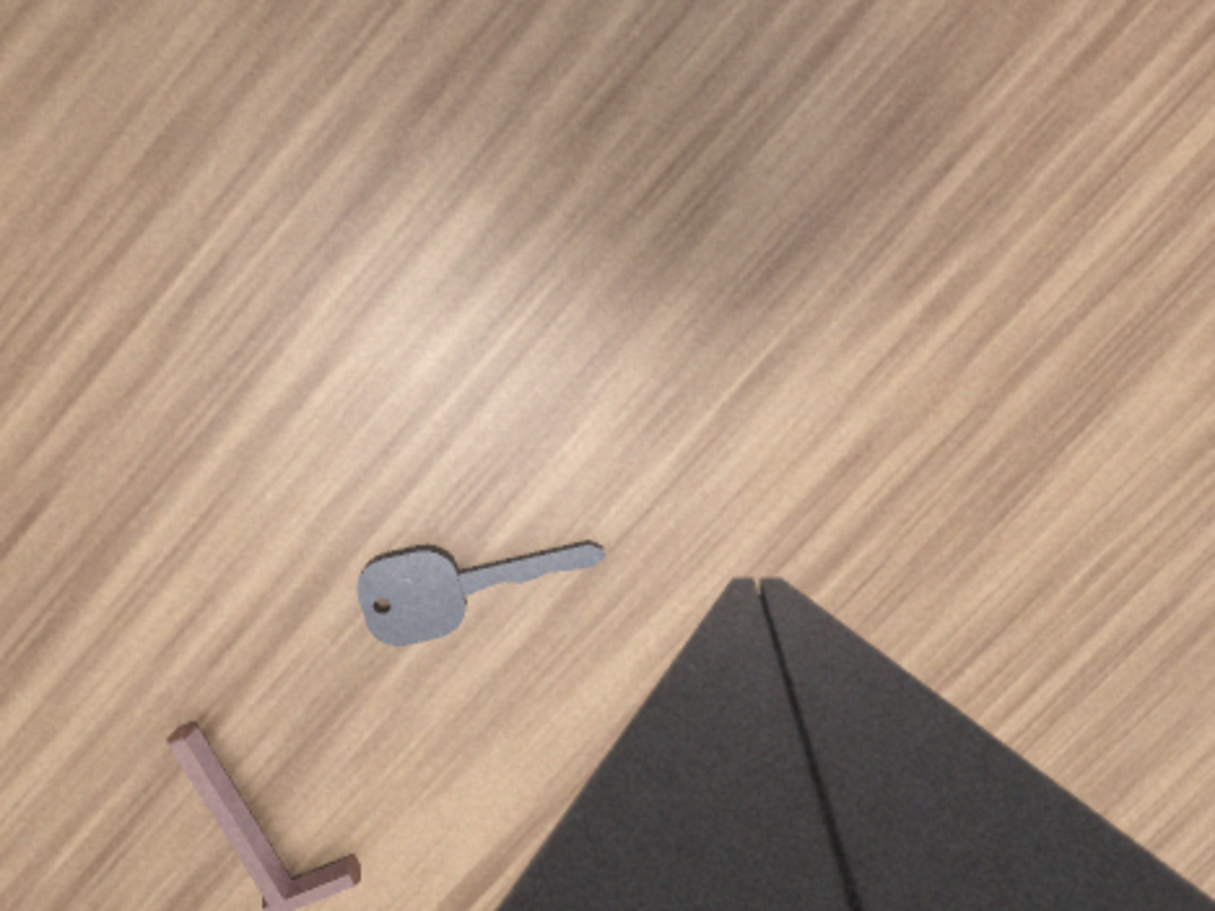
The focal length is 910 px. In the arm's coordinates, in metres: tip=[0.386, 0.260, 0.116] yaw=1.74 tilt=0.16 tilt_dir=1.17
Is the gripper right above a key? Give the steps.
Key: at (445, 587)
Going straight down, the gripper lands at: (675, 405)
Error right in the image ≈ -0.054 m
Error up in the image ≈ -0.039 m
Image right, in the arm's axes = (cos(yaw), sin(yaw)) = (cos(1.74), sin(1.74)) = (-0.168, 0.986)
Image up, in the arm's axes = (-sin(yaw), cos(yaw)) = (-0.986, -0.168)
Move = error right * image right + error up * image up = -0.054 * (-0.168, 0.986) + (-0.039) * (-0.986, -0.168) = (0.048, -0.047) m
Goal = tip + move = (0.386, 0.260) + (0.048, -0.047) = (0.434, 0.213) m
Length of the move = sqrt(0.048^2 + (-0.047)^2) = 0.067 m
Lined up (within 0.02 m)? 0.067 >= 0.02, so no
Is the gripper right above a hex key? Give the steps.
Hex key: at (250, 831)
Going straight down, the gripper lands at: (675, 405)
Error right in the image ≈ -0.104 m
Error up in the image ≈ -0.099 m
Image right, in the arm's axes = (cos(yaw), sin(yaw)) = (cos(1.74), sin(1.74)) = (-0.168, 0.986)
Image up, in the arm's axes = (-sin(yaw), cos(yaw)) = (-0.986, -0.168)
Move = error right * image right + error up * image up = -0.104 * (-0.168, 0.986) + (-0.099) * (-0.986, -0.168) = (0.115, -0.086) m
Goal = tip + move = (0.386, 0.260) + (0.115, -0.086) = (0.501, 0.174) m
Length of the move = sqrt(0.115^2 + (-0.086)^2) = 0.144 m
Lined up (within 0.02 m)? 0.144 >= 0.02, so no
